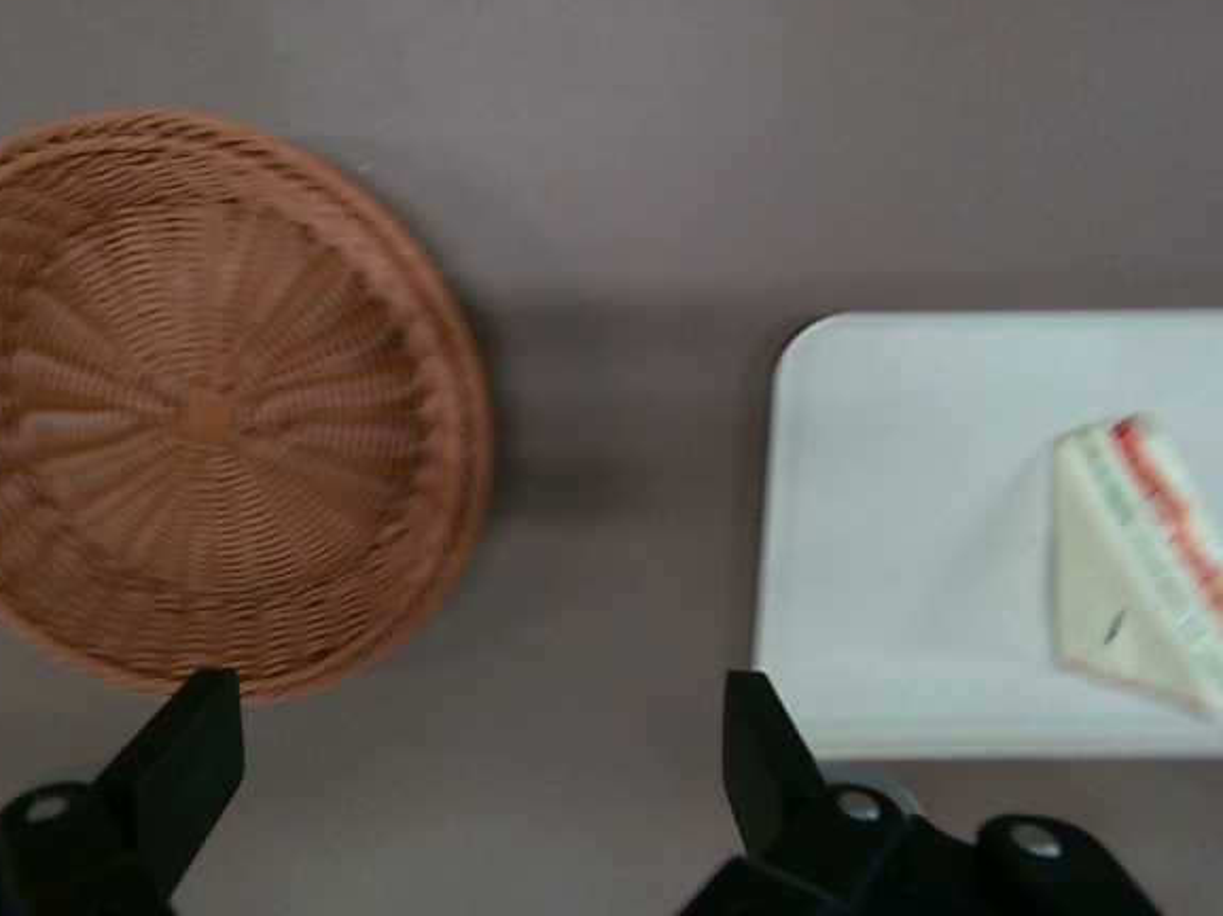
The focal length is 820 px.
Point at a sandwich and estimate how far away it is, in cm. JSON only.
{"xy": [1143, 567], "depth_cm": 40.4}
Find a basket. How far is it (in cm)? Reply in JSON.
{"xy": [185, 397], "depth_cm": 42.5}
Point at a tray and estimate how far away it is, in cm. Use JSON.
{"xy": [906, 535], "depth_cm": 45.8}
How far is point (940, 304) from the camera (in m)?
0.423
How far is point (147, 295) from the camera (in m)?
0.411
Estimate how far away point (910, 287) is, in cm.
42.1
